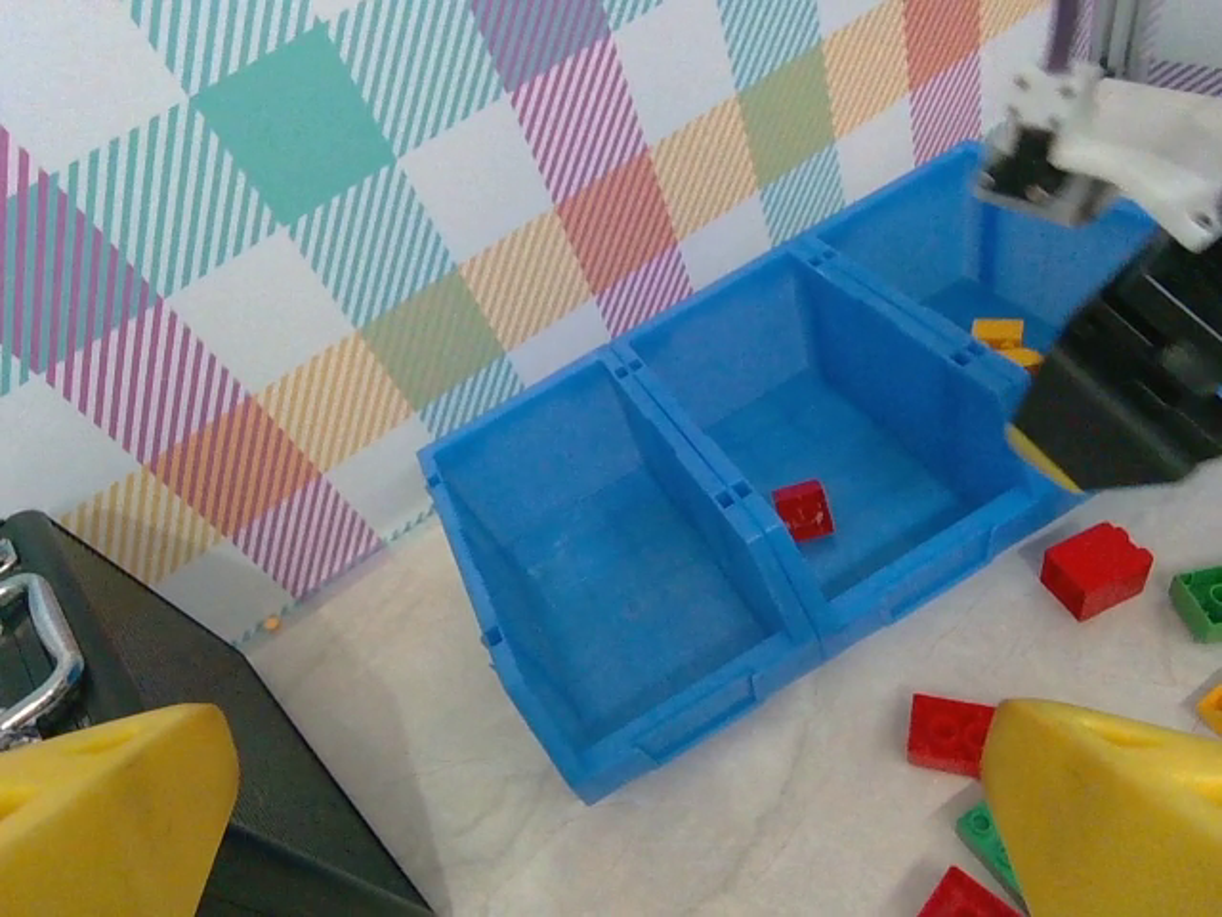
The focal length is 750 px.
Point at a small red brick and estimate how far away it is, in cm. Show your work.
Pixel: (1096, 568)
Edge pixels: (1079, 533), (1115, 604)
Apparent size = sqrt((1115 - 1079)**2 + (604 - 533)**2) = 80 px
Actual size ~ 4.2 cm
Depth = focal length * actual size / apparent size = 750 * 4.2 / 80 = 39.4 cm
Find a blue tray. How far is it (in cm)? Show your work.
Pixel: (646, 600)
Edge pixels: (725, 279), (913, 609)
Apparent size = sqrt((913 - 725)**2 + (609 - 279)**2) = 380 px
Actual size ~ 24.9 cm
Depth = focal length * actual size / apparent size = 750 * 24.9 / 380 = 49.1 cm
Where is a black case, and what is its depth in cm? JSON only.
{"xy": [298, 854], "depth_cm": 31.1}
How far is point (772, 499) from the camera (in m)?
0.523
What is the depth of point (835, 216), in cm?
53.9
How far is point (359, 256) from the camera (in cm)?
51.8
